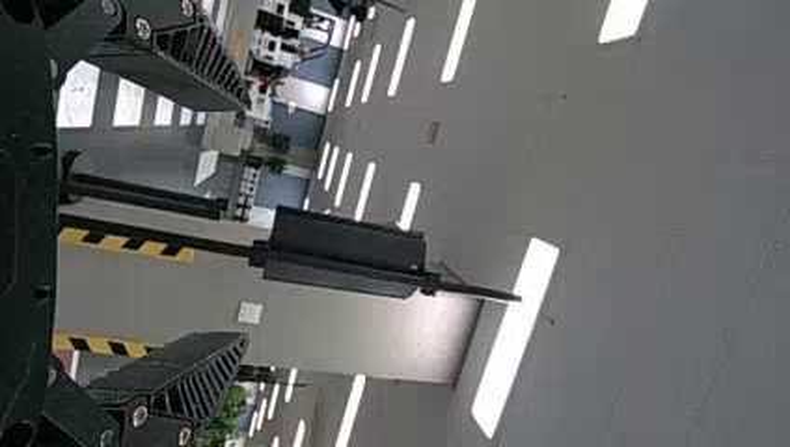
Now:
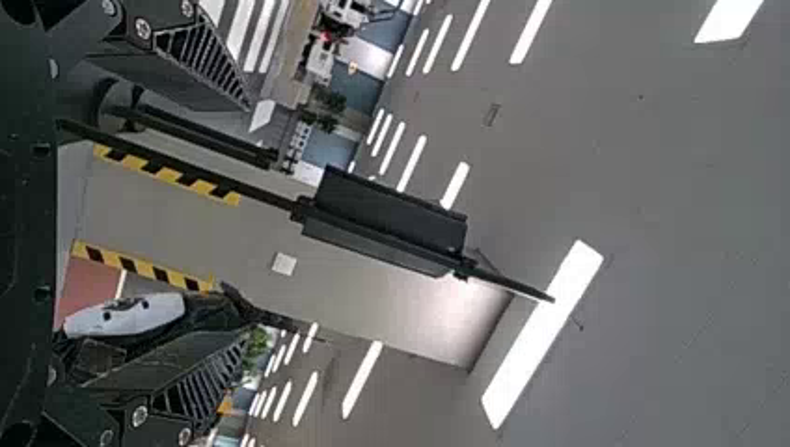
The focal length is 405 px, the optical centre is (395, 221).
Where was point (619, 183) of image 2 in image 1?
[559, 178]
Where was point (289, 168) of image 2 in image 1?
[243, 215]
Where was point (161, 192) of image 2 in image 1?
[106, 262]
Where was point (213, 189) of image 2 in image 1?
[164, 248]
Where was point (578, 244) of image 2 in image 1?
[534, 242]
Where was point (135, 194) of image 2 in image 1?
[78, 268]
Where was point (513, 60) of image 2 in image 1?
[444, 78]
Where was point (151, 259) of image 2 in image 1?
[105, 334]
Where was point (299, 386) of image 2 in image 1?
[287, 437]
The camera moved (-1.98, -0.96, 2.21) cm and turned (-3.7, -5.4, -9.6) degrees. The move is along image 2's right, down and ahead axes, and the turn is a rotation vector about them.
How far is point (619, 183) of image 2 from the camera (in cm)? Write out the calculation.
Same point in image 1: (559, 178)
Lens distortion: small
Without the rotation = (559, 178) rotated by (3.7, 5.4, 9.6) degrees = (614, 182)
Parallax in x = 614 - 619 = -5 px, too small to triangulate
Depth ≈ 220.9 cm
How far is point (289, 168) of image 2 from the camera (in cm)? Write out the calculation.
Same point in image 1: (243, 215)
Lens distortion: small
Without the rotation = (243, 215) rotated by (3.7, 5.4, 9.6) degrees = (290, 168)
Parallax in x = 290 - 289 = 1 px, too small to triangulate
Depth ≈ 1138.5 cm
